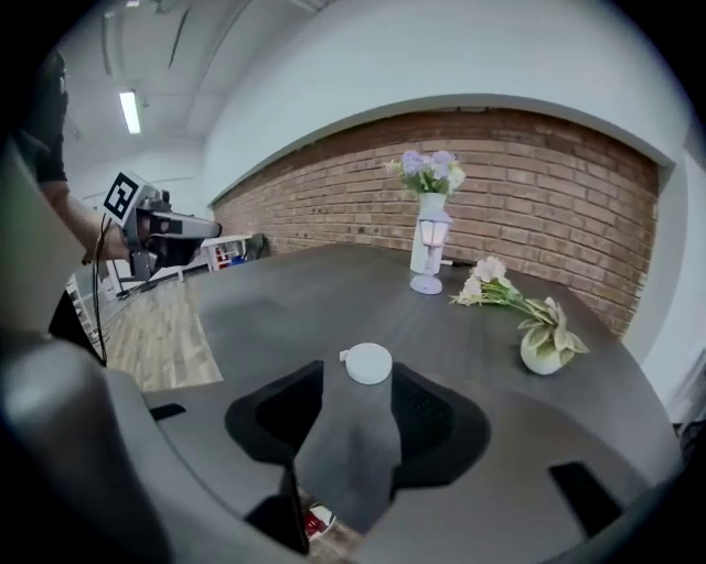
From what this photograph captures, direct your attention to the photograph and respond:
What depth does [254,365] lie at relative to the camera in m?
0.167

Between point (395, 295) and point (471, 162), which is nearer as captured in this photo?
point (395, 295)

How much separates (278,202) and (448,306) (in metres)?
1.528

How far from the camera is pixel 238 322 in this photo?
0.245 meters

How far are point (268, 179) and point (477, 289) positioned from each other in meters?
1.768

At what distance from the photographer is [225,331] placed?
0.720 ft

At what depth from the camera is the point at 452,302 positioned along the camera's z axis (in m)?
0.309

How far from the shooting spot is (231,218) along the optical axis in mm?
2215

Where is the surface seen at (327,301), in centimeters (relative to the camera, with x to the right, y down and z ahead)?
(-5.8, 3.6, 32.0)

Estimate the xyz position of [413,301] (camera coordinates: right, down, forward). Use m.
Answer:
(0.113, 0.037, 0.320)

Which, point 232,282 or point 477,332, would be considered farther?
point 232,282

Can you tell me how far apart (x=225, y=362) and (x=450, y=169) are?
605 millimetres

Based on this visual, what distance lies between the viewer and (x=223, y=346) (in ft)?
0.617

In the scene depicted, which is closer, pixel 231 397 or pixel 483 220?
pixel 231 397

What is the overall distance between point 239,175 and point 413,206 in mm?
1848

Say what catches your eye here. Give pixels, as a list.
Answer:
- tape measure (370,362)

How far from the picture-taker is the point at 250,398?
0.168 ft

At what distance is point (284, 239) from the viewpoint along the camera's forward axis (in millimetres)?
1399
